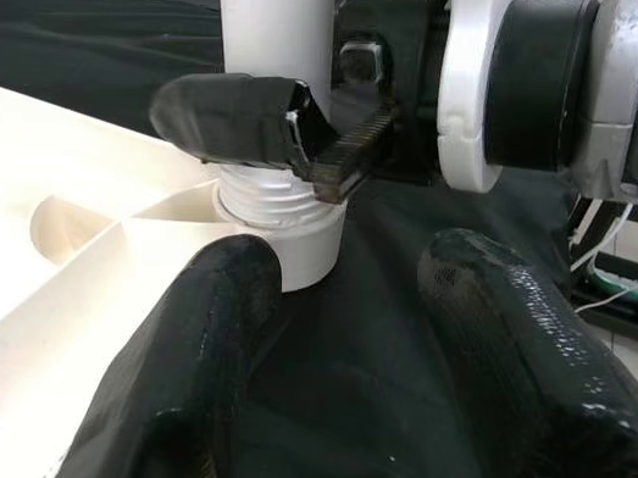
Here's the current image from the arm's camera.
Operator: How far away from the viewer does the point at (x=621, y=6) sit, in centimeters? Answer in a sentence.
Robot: The camera is separated from the point at (x=621, y=6) by 11.0 cm.
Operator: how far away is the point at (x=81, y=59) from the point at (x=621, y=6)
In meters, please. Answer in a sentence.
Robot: The point at (x=621, y=6) and the point at (x=81, y=59) are 0.394 m apart.
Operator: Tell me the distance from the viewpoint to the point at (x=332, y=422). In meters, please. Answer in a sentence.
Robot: The point at (x=332, y=422) has a depth from the camera of 0.184 m.
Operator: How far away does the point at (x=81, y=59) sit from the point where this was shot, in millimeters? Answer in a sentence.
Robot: From the lens, the point at (x=81, y=59) is about 390 mm away.
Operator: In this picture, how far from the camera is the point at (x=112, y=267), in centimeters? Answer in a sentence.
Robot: The camera is separated from the point at (x=112, y=267) by 17.7 cm.
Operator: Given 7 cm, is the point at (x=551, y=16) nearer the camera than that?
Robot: No.
